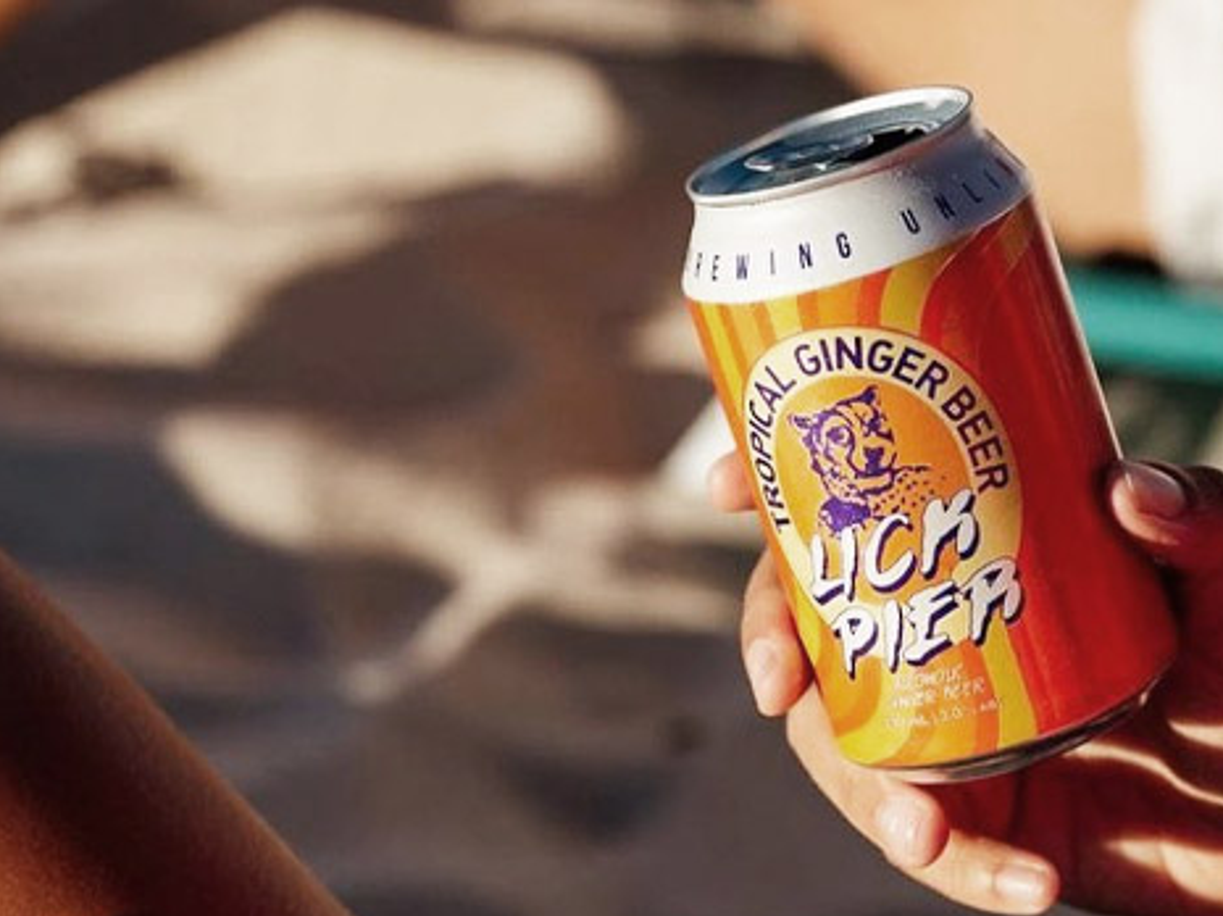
what is distance of the can lid at 829,146 to the camera
Measure in cm. Tell me briefly.
=> Roughly 70.1 cm from the viewpoint.
Quick question, how long is the can lid at 829,146? Measure in cm. Tell me briefly.
=> My estimate is 5.2 cm.
